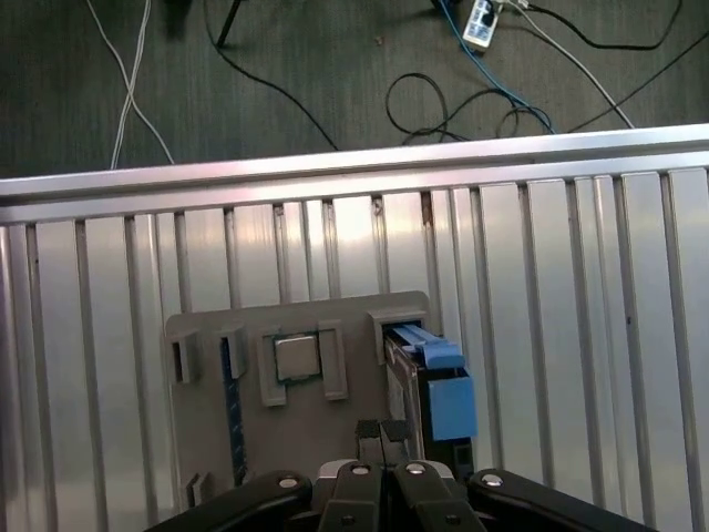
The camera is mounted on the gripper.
distance camera to point (574, 399)	36 cm
point (453, 431) vs the floor at (447, 87) farther	The floor at (447, 87)
true distance the memory stick at (233, 382) to the floor at (447, 87)	112 cm
point (372, 45) vs point (264, 164) depth delta	85 cm
the memory stick at (233, 382) distance from viewpoint	33 cm
closer: point (607, 133) or point (203, 28)	Point (607, 133)
camera range to the small square processor chip at (296, 357)	33 cm
